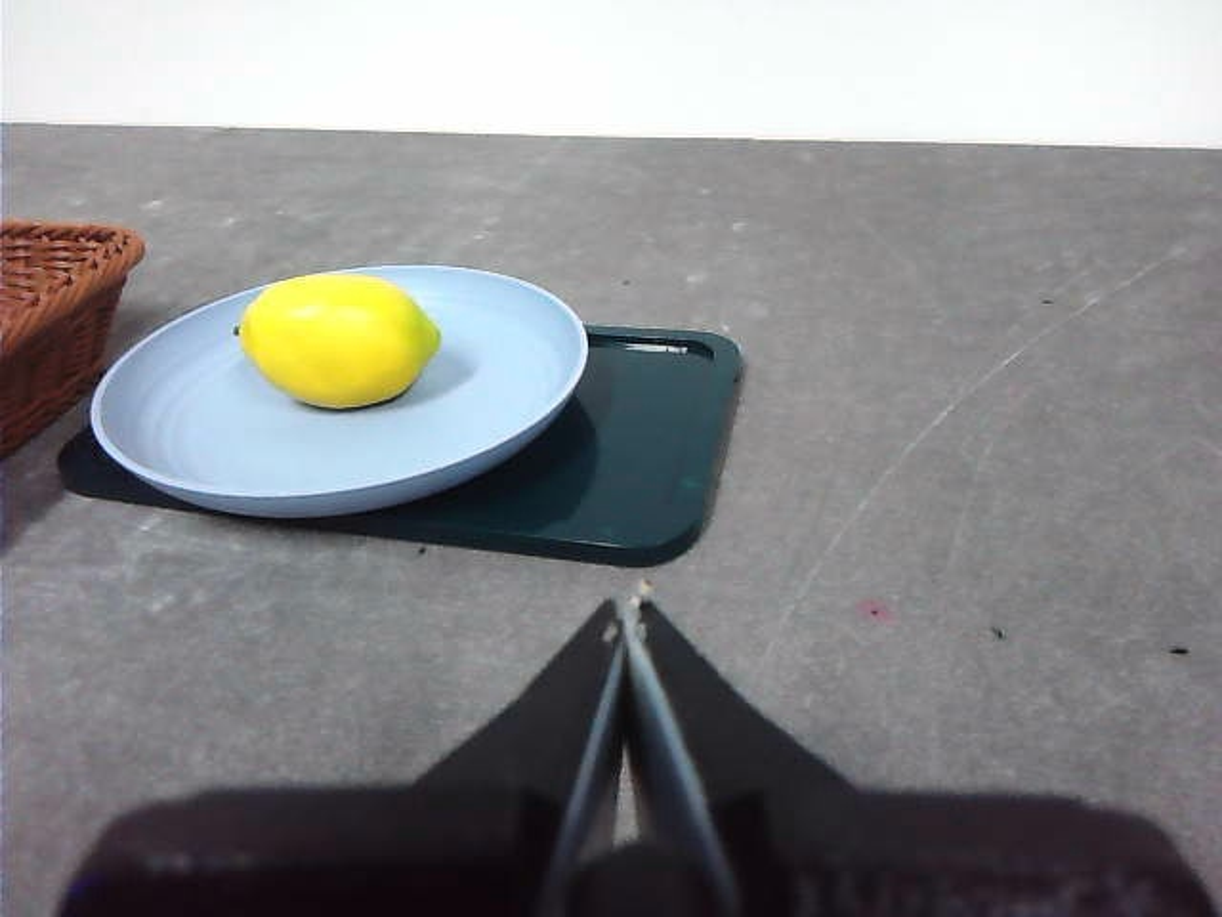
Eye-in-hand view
Input: Imagine someone sliding the yellow lemon over to the flat black tray at pixel column 640, row 461. Right or left, in the image?
Output: right
Input: In comparison with the flat black tray at pixel column 640, row 461, is the brown wicker basket at pixel column 48, row 316 positioned left or right in the photo?
Output: left
Input: If the robot picked up the brown wicker basket at pixel column 48, row 316, which horizontal direction would it need to carry it to reach the light blue plate at pixel column 518, row 373?
Output: right
Input: Suppose the fingers open to 0.1m. Is the yellow lemon narrow enough to slip between them? (yes/no)
Output: yes
